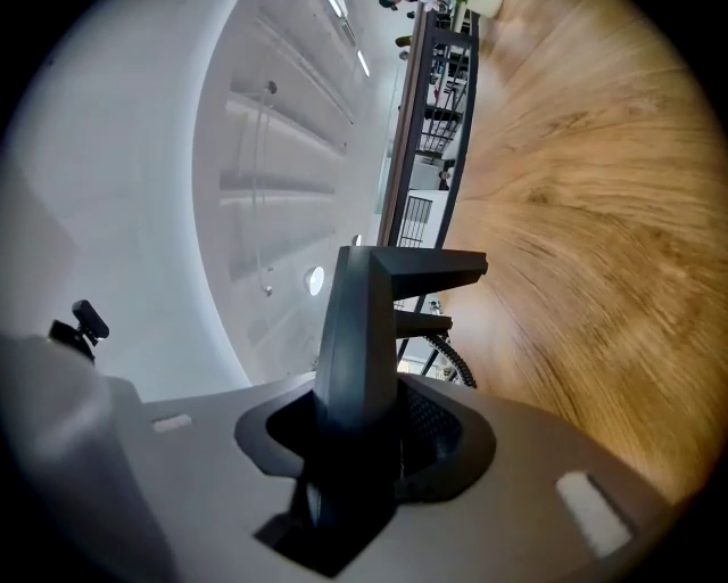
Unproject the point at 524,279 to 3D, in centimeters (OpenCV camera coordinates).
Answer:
(17.1, -1.3, 14.4)

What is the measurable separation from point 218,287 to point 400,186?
59.52 inches

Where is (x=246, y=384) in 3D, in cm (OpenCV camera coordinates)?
(-159.2, 124.1, 186.4)

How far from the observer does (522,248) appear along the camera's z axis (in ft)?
0.507

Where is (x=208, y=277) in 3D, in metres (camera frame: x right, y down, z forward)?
(-1.207, -0.111, 1.052)

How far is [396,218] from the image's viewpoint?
60.1 cm

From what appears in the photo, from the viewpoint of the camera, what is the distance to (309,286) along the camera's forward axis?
2916 mm

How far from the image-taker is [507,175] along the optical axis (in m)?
0.191

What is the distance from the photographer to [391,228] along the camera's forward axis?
619 mm

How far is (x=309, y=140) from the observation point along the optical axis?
322.3cm

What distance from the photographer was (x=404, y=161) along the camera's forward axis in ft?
1.617

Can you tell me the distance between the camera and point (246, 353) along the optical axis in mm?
1638

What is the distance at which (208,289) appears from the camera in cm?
109.2

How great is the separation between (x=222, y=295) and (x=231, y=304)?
155 millimetres
